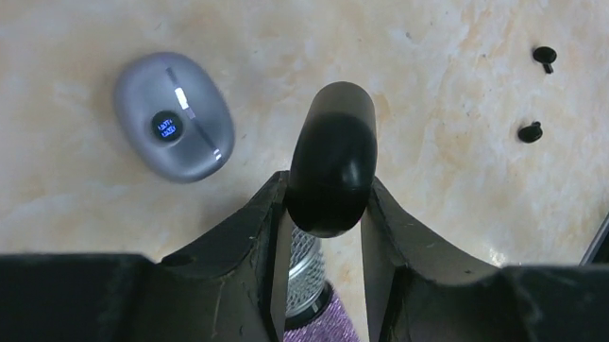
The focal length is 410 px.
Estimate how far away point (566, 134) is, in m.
0.399
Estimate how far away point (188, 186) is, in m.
0.214
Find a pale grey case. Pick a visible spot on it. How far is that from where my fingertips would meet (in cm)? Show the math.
Where the fingertips would meet: at (324, 185), depth: about 14.9 cm
Pale grey case: at (186, 160), depth: about 18.9 cm
Forward = object depth - fingertip depth = 18.9 - 14.9 = 4.0 cm
Right of the fingertips: about -6.4 cm
Down from the fingertips: about -0.6 cm
Straight-line distance = sqrt(forward^2 + right^2 + down^2) = sqrt(4.0^2 + (-6.4)^2 + (-0.6)^2) = 7.6 cm
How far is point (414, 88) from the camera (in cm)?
29.6
